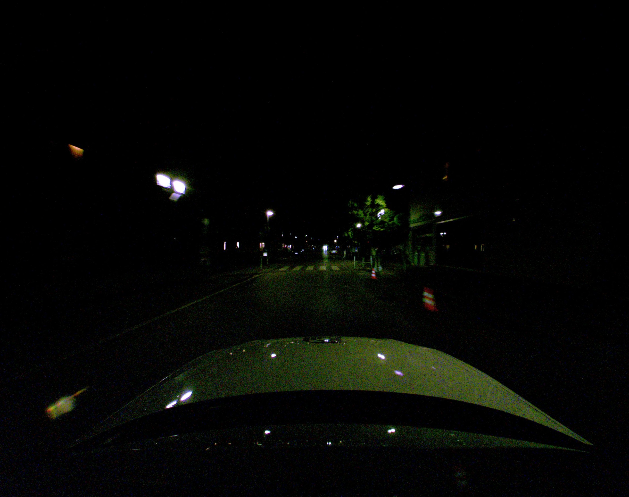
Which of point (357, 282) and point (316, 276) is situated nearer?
point (357, 282)

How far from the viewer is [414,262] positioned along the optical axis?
19108mm

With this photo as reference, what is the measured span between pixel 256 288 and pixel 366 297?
4.48 m

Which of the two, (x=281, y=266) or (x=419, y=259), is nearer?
(x=419, y=259)

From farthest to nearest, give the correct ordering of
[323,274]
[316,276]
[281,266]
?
[281,266]
[323,274]
[316,276]

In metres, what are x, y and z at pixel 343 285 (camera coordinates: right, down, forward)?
(1.01, 1.57, 9.75)

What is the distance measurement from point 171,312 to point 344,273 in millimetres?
9766

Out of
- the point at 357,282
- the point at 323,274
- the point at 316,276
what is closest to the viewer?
the point at 357,282

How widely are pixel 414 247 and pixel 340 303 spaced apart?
13.9 meters

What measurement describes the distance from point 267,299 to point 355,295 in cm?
284

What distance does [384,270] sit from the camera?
15400mm

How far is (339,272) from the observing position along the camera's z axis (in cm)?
1504

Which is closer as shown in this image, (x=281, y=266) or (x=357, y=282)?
(x=357, y=282)

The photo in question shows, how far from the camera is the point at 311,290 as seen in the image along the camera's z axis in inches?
344

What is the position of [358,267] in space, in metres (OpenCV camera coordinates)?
(3.09, 1.56, 18.21)

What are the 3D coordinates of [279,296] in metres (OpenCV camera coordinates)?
(-1.30, 1.60, 7.76)

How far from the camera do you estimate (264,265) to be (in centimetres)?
2225

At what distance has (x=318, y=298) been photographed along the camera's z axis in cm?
722

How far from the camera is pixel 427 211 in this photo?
1633 cm

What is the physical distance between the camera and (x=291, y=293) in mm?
8224

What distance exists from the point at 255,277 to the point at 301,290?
4.71 meters

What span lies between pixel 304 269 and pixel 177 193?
9689 millimetres

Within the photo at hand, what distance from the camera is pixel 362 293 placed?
8.03 metres
